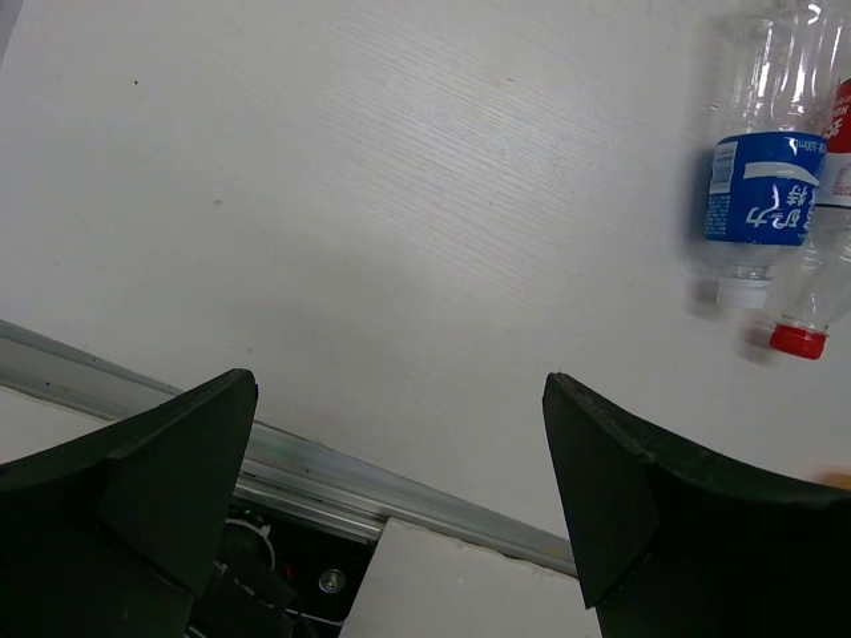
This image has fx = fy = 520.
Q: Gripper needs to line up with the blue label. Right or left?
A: right
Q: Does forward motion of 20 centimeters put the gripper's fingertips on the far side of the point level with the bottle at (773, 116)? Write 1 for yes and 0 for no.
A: 0
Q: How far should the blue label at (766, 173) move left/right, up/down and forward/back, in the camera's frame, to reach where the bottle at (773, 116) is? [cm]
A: right by 4.2 centimeters, up by 5.7 centimeters and forward by 5.4 centimeters
